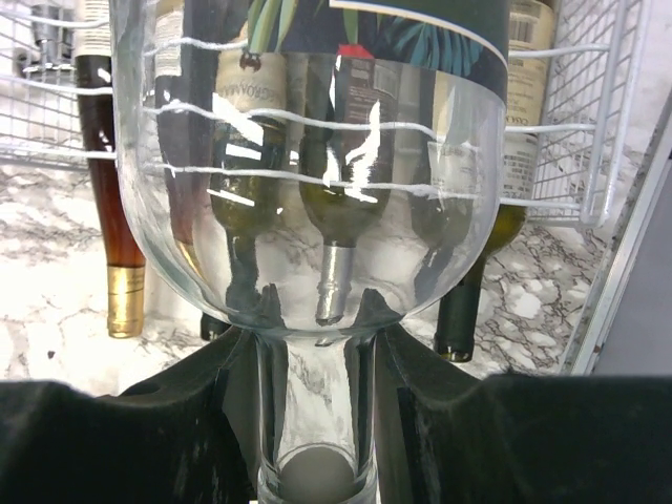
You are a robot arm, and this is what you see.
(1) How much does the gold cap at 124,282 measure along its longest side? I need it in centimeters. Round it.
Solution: About 6 centimeters.
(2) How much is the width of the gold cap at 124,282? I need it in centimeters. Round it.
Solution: That'd be about 3 centimeters.
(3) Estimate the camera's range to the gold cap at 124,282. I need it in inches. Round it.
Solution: The depth is 13 inches.
